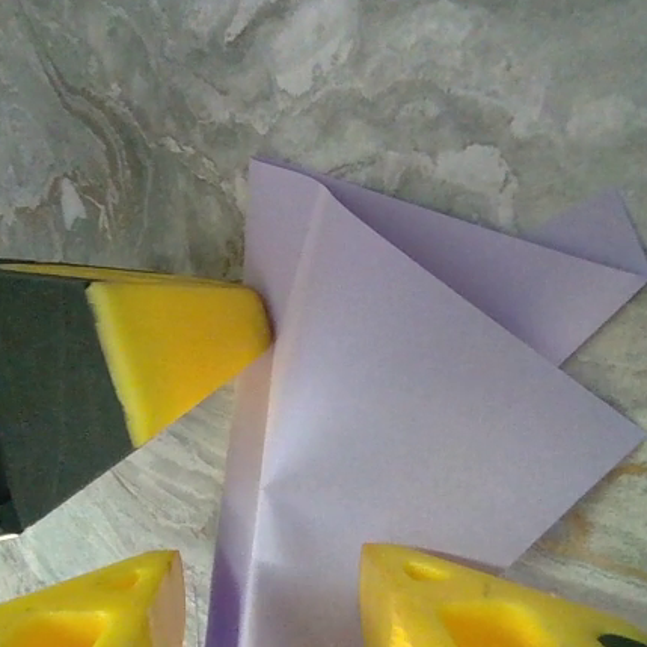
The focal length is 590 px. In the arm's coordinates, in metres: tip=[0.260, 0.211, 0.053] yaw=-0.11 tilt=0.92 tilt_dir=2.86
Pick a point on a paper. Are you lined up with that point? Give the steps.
Paper: pixel (409, 415)
Spot straight below the gripper: (374, 521)
Error right in the image ≈ 0.006 m
Error up in the image ≈ 0.023 m
Image right, in the arm's axes = (cos(yaw), sin(yaw)) = (cos(-0.11), sin(-0.11)) = (0.994, -0.110)
Image up, in the arm's axes = (-sin(yaw), cos(yaw)) = (0.110, 0.994)
Move = error right × image right + error up × image up = 0.006 × (0.994, -0.110) + 0.023 × (0.110, 0.994) = (0.008, 0.022) m
Goal = tip + move = (0.260, 0.211) + (0.008, 0.022) = (0.268, 0.233) m
Distance to move = √(0.008² + 0.022²) = 0.023 m
Lined up (within 0.02 m)? 0.023 ≥ 0.02, so no
